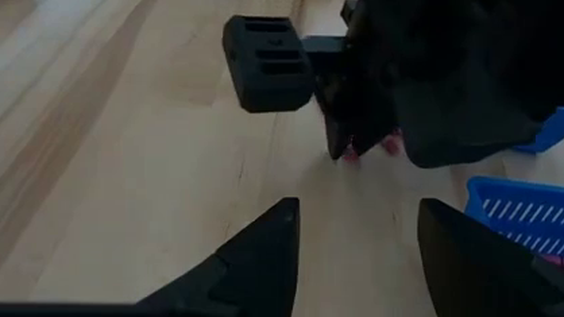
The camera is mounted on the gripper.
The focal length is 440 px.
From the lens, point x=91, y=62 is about 33 cm away.
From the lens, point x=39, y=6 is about 36 cm away.
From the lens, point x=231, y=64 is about 21 cm away.
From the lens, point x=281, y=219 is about 9 cm away.
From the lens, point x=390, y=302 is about 24 cm away.
